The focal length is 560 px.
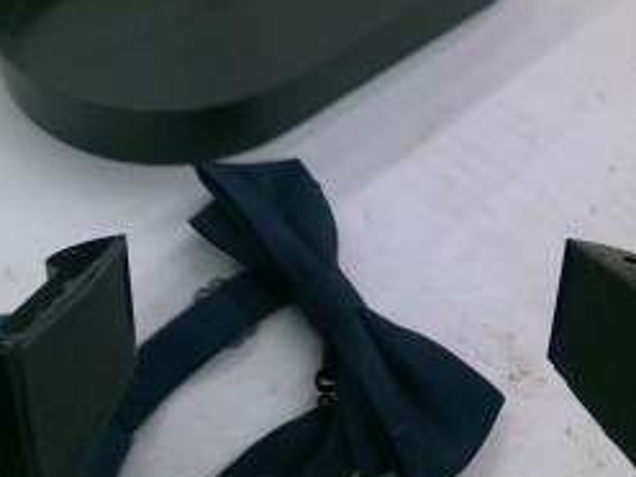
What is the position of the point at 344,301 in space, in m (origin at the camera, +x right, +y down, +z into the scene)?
(0.008, 0.019, 0.172)

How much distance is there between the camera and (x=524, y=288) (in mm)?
205

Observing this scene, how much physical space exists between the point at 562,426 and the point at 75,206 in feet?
0.598

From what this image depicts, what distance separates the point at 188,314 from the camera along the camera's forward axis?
173mm

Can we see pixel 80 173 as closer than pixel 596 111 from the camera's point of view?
Yes

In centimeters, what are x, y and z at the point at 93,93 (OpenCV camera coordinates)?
(-9.4, -6.1, 22.9)

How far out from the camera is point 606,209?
0.231m

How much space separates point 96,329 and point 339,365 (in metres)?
0.094

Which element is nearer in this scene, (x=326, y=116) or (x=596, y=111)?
(x=326, y=116)

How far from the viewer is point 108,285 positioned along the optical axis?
0.289 ft

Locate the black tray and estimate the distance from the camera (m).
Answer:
(244, 37), 0.260 m

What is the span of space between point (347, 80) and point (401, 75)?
3.5 cm

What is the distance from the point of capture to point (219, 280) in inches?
7.53

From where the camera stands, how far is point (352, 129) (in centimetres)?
23.7

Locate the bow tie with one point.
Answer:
(347, 344)

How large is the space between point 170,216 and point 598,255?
149mm

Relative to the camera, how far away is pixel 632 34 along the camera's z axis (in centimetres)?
29.8

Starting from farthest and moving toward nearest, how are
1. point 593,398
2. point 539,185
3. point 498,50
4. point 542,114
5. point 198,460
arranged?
point 498,50 > point 542,114 > point 539,185 > point 198,460 > point 593,398

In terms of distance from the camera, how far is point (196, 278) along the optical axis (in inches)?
7.52
